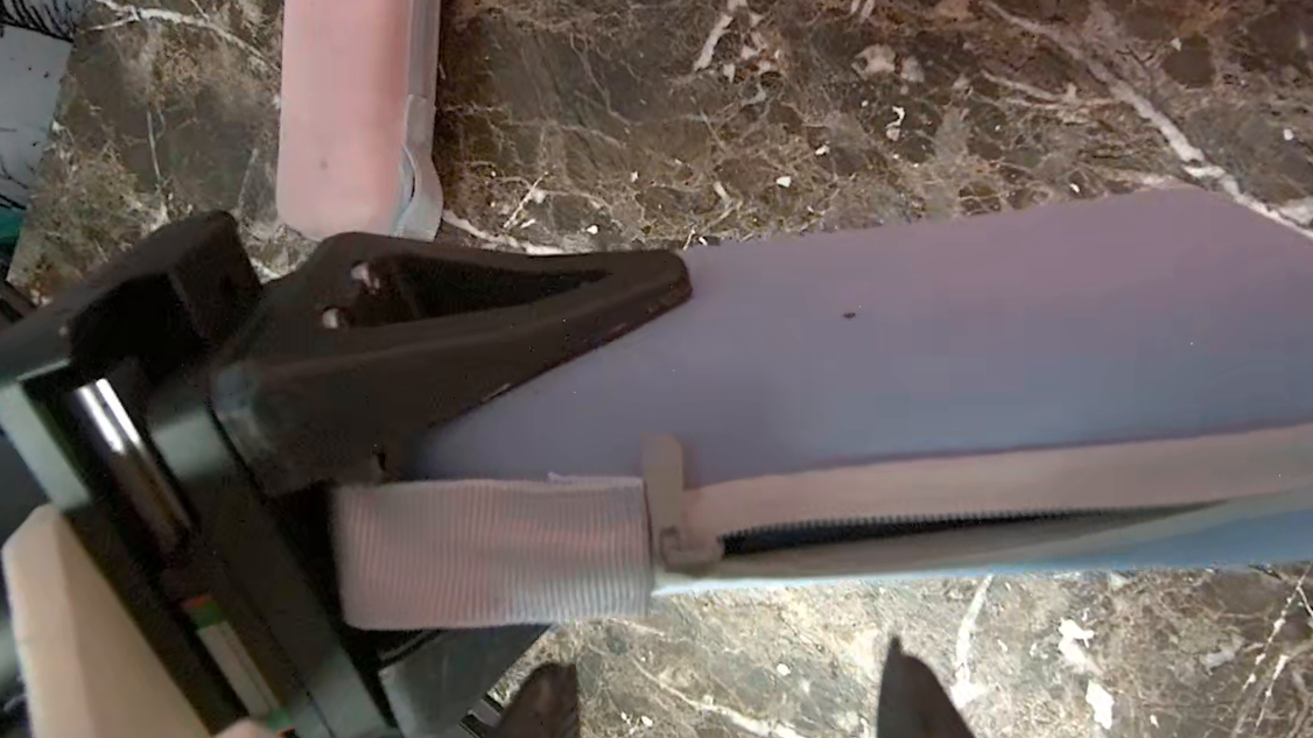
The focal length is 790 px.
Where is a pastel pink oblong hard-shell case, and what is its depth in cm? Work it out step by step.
Pixel: (356, 178)
Endpoints: (284, 44), (437, 45)
Apparent size = √((437 - 284)² + (45 - 44)²) = 153 px
True size ≈ 7.4 cm
Distance = focal length · true size / apparent size = 790 · 7.4 / 153 = 38.2 cm
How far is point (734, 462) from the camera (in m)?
0.12
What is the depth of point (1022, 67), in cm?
30.2
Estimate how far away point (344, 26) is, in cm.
36.6
